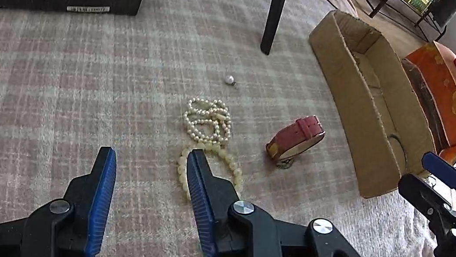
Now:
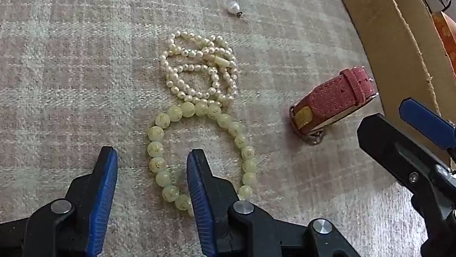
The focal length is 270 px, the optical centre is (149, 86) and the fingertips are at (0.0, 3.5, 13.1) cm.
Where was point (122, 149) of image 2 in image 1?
[163, 169]
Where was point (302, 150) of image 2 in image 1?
[275, 172]
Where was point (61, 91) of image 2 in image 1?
[124, 136]
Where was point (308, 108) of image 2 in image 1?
[276, 143]
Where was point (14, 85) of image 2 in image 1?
[94, 131]
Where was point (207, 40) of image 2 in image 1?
[211, 104]
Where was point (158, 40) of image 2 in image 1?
[182, 104]
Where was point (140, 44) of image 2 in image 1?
[170, 107]
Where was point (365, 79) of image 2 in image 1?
[313, 123]
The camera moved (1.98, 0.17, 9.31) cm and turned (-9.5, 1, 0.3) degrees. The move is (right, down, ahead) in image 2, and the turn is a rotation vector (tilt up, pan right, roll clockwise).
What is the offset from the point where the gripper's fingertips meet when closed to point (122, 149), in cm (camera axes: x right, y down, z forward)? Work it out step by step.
Match in image 1: (163, 169)
Lens distortion: small
Without the rotation = (163, 169) rotated by (9.5, -1, -0.3) degrees = (158, 122)
Disparity in x = 158 - 122 = 36 px
Pixels from centre = 158 - 149 = 9 px
Depth = (focal length * move right - pixels from centre * move ahead) / disparity = (270 * 1.98 - 9 * 9.31) / 36 = (534.6 - 83.79) / 36 = 450.81 / 36 = 12.5 cm
Right of the camera = (x - centre x) * depth / focal length = (122 - 149) * 12.5 / 270 = -1.2 cm
Down from the camera = (y - centre y) * depth / focal length = (149 - 86) * 12.5 / 270 = 2.9 cm
From the fingertips = (right, down, depth) - fingertips = (-1.2, 2.9, 12.5) - (0.0, 3.5, 13.1) = (-1.2, -0.6, -0.6) cm
Between the fingers? yes
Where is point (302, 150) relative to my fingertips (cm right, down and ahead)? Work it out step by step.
Match in image 1: (275, 172)
Lens distortion: large, but it mostly cancels out here
Without the rotation = (275, 172) rotated by (9.5, -1, -0.3) degrees = (265, 124)
Disparity in x = 265 - 302 = -37 px
Pixels from centre = 265 - 149 = 116 px
Depth = (focal length * move right - pixels from centre * move ahead) / disparity = (270 * 1.98 - 116 * 9.31) / (-37) = (534.6 - 1079.96) / (-37) = -545.36 / (-37) = 14.7 cm
Right of the camera ~ 9.7 cm
Down from the camera ~ 4.0 cm
From the fingertips = (right, down, depth) - fingertips = (9.7, 4.0, 14.7) - (0.0, 3.5, 13.1) = (9.7, 0.5, 1.6) cm
Between the fingers? no
